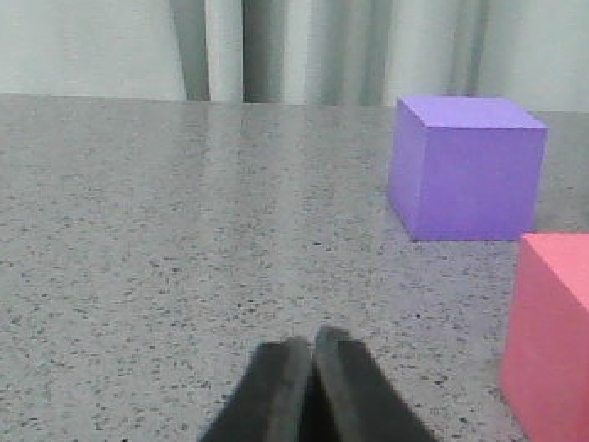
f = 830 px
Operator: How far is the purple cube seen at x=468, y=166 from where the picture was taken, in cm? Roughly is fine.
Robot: 40cm
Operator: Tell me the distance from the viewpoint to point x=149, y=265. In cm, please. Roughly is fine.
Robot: 37cm
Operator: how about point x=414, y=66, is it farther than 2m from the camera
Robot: nope
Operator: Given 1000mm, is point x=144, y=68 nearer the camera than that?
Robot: yep
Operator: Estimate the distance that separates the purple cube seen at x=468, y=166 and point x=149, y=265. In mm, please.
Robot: 159mm
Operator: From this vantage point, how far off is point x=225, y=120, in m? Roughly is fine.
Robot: 0.60m
